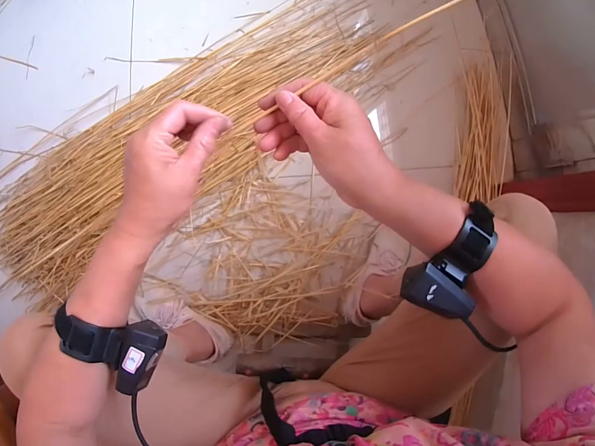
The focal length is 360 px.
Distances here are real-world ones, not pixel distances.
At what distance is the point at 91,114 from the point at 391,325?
70.4 centimetres

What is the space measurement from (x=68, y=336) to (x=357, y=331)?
1.844 ft

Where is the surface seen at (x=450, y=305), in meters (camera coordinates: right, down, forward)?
(0.133, 0.072, 0.283)

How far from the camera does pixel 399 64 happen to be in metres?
0.729

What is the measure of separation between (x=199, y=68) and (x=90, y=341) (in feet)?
1.979

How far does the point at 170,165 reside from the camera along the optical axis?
26.6 centimetres

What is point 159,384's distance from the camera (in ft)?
1.267

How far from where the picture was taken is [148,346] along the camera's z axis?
265 mm

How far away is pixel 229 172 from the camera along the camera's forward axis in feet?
2.236

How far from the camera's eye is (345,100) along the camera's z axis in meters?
0.275

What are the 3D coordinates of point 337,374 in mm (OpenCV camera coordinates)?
(65, 216, 478)

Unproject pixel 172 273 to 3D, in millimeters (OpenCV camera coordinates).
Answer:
(-243, 104, 676)

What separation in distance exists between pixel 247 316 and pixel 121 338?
42.6cm

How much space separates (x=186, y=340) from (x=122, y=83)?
549 mm

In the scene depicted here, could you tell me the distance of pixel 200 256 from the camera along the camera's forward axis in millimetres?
683

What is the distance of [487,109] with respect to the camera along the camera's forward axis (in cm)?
72.6

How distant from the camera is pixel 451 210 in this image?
0.269 metres
